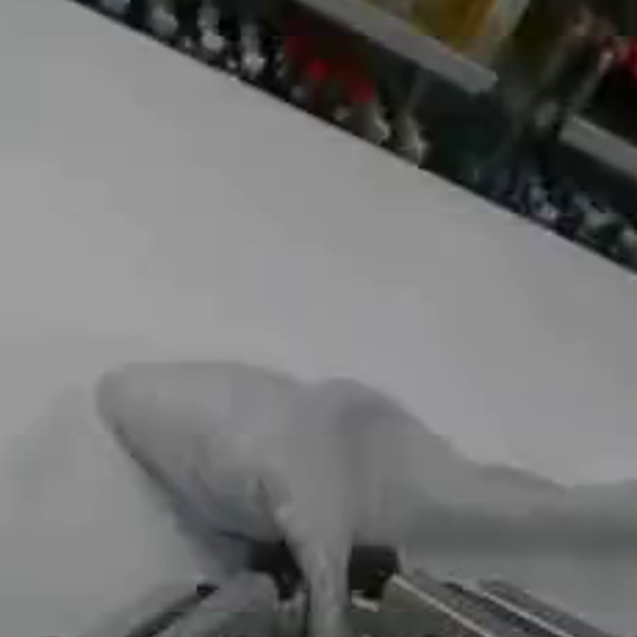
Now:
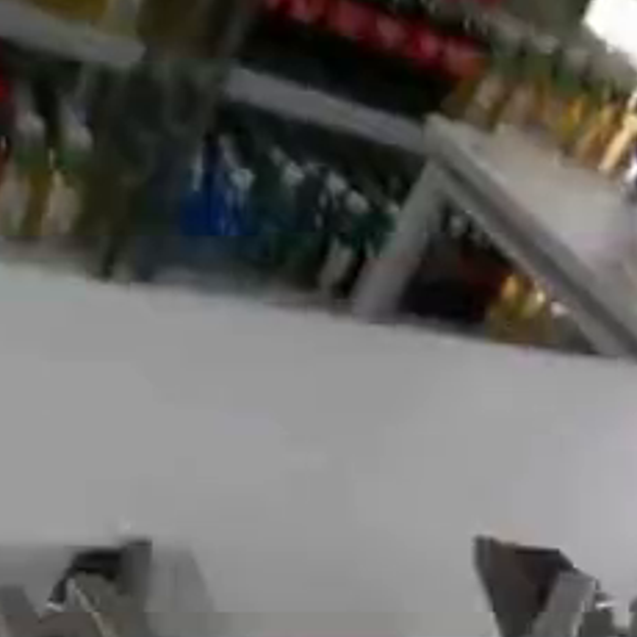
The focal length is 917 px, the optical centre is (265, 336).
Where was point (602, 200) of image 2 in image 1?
out of view
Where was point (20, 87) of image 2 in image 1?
[373, 93]
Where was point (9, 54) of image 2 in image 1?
[373, 59]
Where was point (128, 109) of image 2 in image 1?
[467, 130]
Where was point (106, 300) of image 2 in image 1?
[576, 252]
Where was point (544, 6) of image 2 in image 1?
out of view
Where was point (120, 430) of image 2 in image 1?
[618, 342]
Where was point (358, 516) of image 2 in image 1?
out of view
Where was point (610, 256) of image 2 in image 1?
out of view
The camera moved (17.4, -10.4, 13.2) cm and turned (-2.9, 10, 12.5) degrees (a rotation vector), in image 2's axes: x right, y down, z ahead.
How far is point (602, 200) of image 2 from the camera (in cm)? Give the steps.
In image 1: out of view, so can't triangulate
Depth ≈ 128.9 cm
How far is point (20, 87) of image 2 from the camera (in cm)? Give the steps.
In image 1: (373, 93)
Lens distortion: small
With the camera's turn undone = (373, 93) rotated by (2.9, -10, -12.5) degrees = (153, 42)
Parallax in x = 153 − 20 = 133 px
Pixels from centre = 153 − 265 = -112 px
Depth = (focal length × move right − pixels from centre × move ahead) ÷ parallax = (917 × 17.4 − (-112) × 13.2) ÷ 133 = (15955.8 − (-1478.4)) ÷ 133 = 17434.2 ÷ 133 = 131.1 cm
